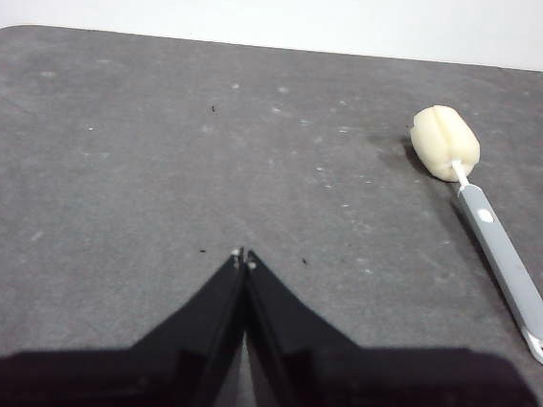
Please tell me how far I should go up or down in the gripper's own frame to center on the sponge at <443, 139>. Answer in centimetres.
down by 3.8
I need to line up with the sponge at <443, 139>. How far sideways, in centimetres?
right by 18.8
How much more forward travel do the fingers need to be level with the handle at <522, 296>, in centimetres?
12.4
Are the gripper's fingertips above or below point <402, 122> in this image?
below
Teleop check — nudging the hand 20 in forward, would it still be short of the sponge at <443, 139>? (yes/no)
no
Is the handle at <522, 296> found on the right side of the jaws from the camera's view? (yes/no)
yes
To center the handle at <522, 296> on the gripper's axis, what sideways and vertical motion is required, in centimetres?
right by 18.1, down by 10.0
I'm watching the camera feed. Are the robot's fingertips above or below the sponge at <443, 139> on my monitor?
below
